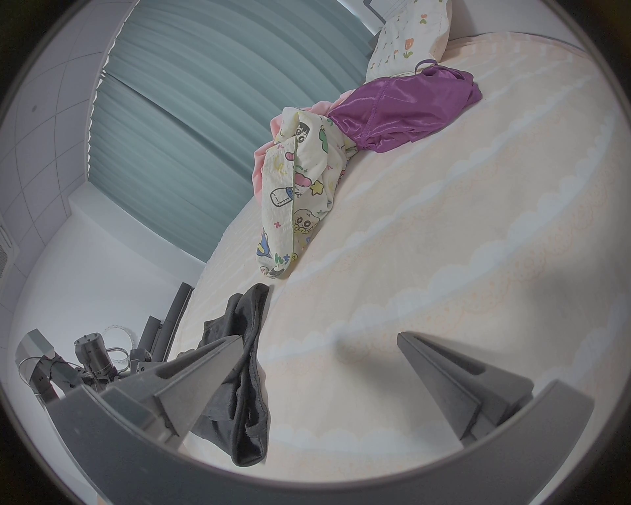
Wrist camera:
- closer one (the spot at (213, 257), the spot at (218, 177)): spot at (213, 257)
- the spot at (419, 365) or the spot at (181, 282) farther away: spot at (181, 282)
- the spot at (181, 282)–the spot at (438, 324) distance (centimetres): 289
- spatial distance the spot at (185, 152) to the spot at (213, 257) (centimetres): 118
